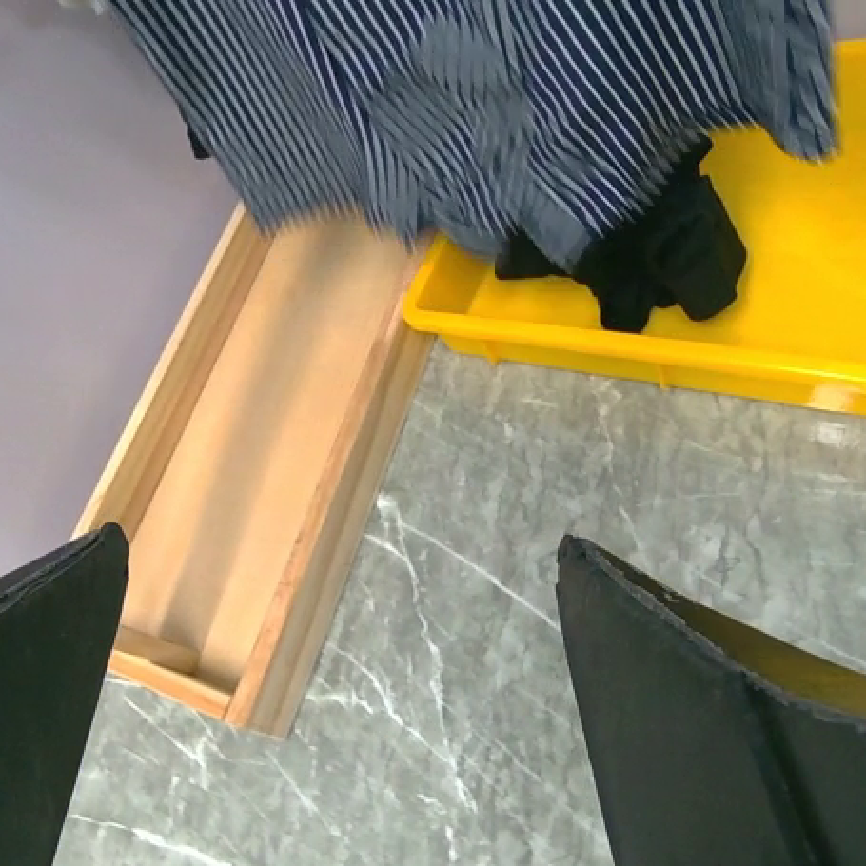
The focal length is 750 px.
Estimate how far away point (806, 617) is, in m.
0.390
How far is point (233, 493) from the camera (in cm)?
61.8
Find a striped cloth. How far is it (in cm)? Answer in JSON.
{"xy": [469, 118], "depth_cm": 39.0}
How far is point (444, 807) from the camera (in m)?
0.433
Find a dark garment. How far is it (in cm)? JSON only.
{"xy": [680, 255], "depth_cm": 45.2}
